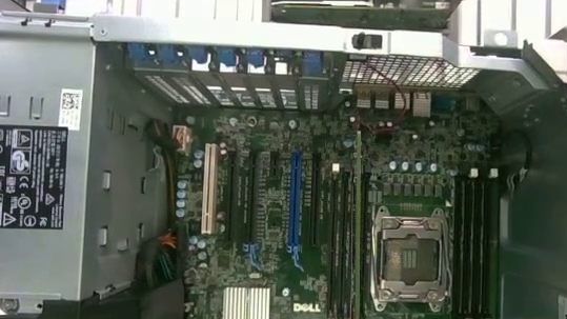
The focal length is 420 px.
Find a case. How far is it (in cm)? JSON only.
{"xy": [547, 248], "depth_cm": 33.2}
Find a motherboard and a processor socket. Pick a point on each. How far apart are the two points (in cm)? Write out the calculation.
Motherboard: pixel (274, 248), depth ≈ 40.4 cm
Processor socket: pixel (405, 259), depth ≈ 40.8 cm
Gap across the image ≈ 12.9 cm
Depth gap = 40.8 - 40.4 = 0.4 cm
Distance = √(gap across the image² + depth gap²) = √(12.9² + 0.4²) = 12.9 cm
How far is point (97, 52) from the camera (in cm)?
26.2
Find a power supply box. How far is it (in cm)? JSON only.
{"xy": [42, 185], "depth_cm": 25.4}
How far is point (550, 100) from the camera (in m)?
0.312
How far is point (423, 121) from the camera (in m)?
0.418
